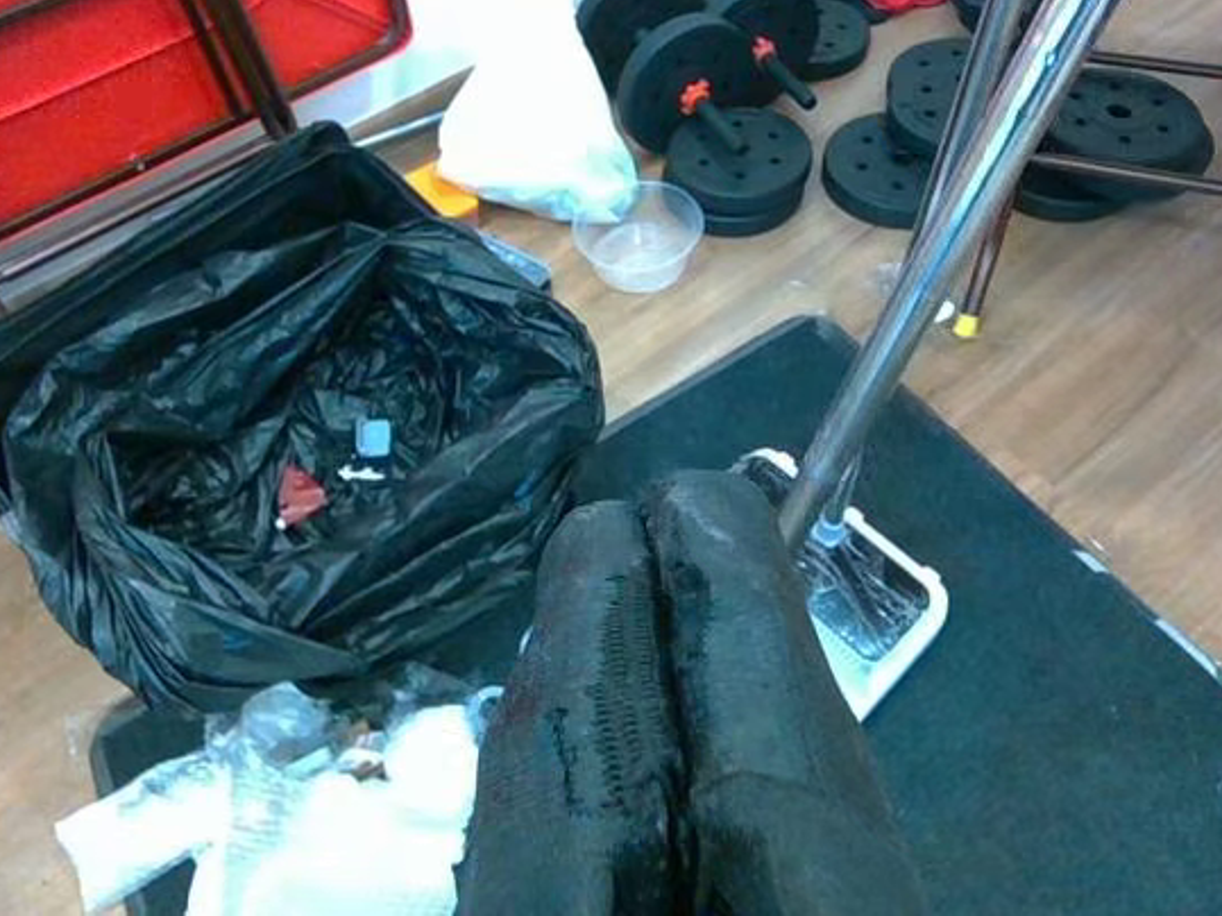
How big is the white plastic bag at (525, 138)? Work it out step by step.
Actual span ≈ 24.1 cm
Endpoints: (485, 35), (558, 219)
Span in pixels = √((558 − 485)² + (219 − 35)²) = 198 px
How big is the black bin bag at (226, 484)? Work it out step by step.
Actual span ≈ 46.3 cm
Endpoints: (42, 593), (546, 296)
Span in pixels = √((546 − 42)² + (593 − 296)²) = 585 px
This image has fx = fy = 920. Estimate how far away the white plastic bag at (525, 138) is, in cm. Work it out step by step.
Distance from the camera = focal length × actual span ÷ span in pixels = 920 × 24.1 ÷ 198 = 112.0 cm
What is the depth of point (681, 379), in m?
1.033
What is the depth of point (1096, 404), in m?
0.999
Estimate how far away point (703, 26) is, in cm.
112.8
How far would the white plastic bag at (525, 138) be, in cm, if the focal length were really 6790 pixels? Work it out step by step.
Distance from the camera = focal length × actual span ÷ span in pixels = 6790 × 24.1 ÷ 198 = 826.5 cm
